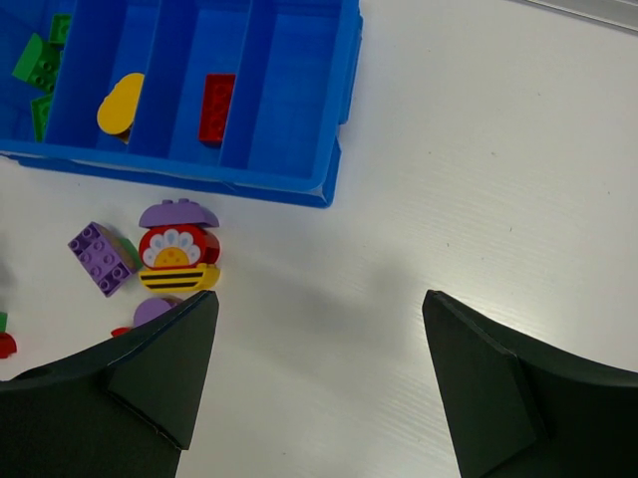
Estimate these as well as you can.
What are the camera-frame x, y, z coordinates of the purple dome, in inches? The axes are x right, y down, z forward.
[-5.1, -1.1, 13.6]
